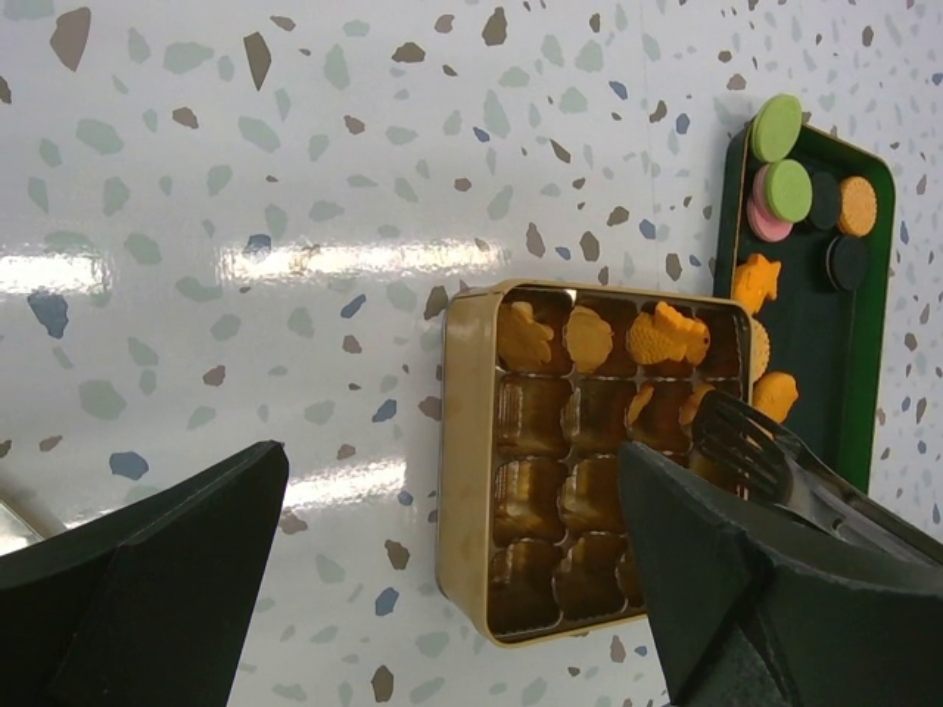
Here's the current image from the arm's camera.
Prompt: In a straight line, is the dark green tray located at 827,332 more than 1 metre from where the gripper's fingertips are? Yes or no?
Response: No

Prompt: Would the fingertips move past the small cookie located at 587,335 with the gripper advancing 0.07 metres? Yes or no?
Response: No

Prompt: Is the hand placed to the left of the small cookie located at 587,335? Yes or no?
Response: Yes

